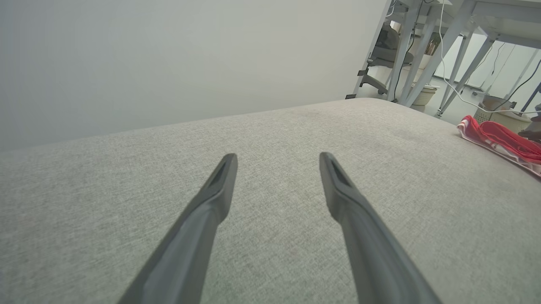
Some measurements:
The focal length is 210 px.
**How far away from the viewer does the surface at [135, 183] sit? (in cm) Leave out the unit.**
14.1

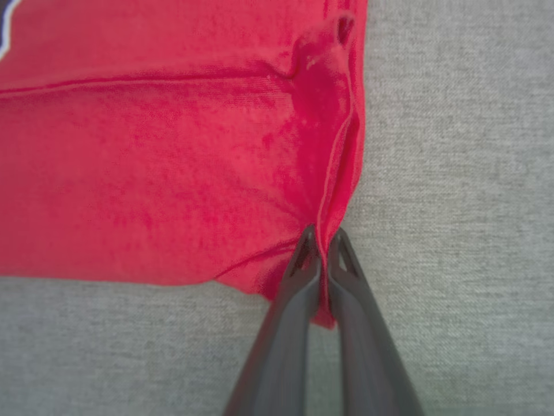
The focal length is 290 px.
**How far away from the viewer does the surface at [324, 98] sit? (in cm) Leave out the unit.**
9.1

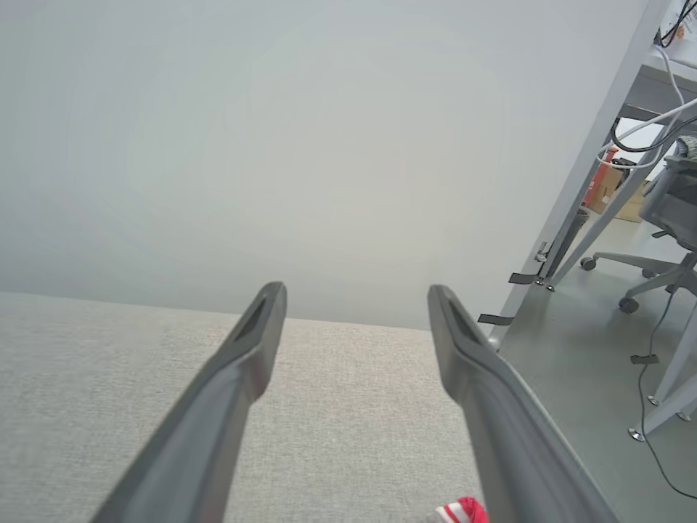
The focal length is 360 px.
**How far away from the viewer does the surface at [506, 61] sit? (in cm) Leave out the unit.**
38.5

